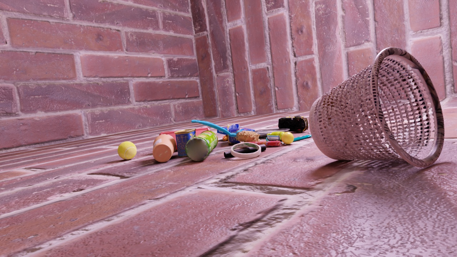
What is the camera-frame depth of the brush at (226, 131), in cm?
114.7
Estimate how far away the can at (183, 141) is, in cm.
110.7
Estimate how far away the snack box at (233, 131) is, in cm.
144.0
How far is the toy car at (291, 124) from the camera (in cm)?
138.9
